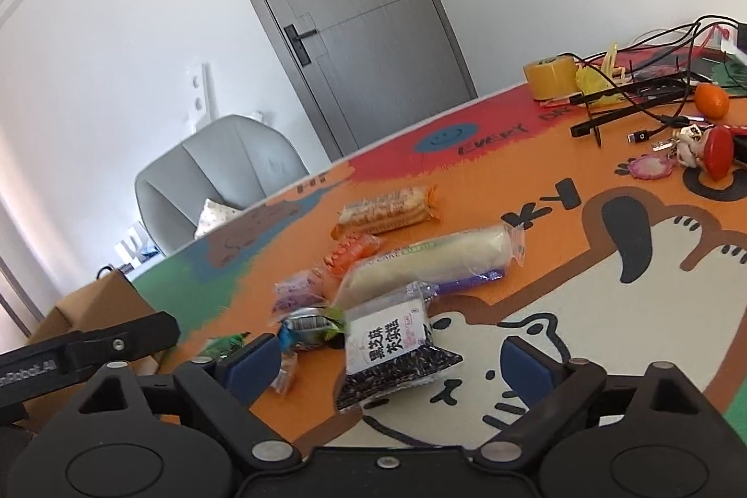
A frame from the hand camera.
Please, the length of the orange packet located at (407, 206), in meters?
0.10
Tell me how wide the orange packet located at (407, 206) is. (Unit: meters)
0.03
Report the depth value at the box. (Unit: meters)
0.29
